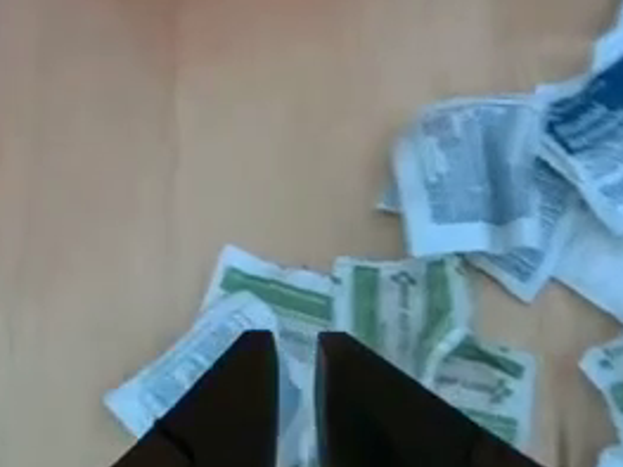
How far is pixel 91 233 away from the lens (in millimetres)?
222

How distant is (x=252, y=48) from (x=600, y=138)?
0.341ft

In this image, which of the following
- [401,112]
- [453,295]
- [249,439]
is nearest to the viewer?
[249,439]

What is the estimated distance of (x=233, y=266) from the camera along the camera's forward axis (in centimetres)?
21.3

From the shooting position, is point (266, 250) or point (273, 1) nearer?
point (266, 250)

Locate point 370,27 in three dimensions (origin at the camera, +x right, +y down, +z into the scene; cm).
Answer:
(1.8, -6.5, 24.5)

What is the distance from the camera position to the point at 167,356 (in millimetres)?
205

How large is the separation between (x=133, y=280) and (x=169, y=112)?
0.178ft

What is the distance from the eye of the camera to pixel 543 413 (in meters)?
0.20

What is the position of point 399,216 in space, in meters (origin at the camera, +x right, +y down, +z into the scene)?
(0.024, -0.005, 0.223)

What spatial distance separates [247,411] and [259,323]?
128 millimetres

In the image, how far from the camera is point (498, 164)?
0.721ft

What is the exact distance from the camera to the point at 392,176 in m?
0.23

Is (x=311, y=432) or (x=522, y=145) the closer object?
(x=311, y=432)

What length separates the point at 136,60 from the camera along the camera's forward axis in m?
0.24

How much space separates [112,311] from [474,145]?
0.369 ft

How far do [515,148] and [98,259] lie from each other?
12.2 centimetres

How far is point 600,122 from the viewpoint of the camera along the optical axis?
0.23m

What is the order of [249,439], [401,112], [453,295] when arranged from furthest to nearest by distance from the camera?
[401,112] → [453,295] → [249,439]

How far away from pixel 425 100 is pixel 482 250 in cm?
5.2

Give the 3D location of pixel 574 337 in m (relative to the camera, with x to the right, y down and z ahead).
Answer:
(0.068, 0.027, 0.213)

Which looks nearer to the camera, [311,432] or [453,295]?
[311,432]

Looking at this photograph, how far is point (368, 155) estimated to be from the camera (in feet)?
0.75
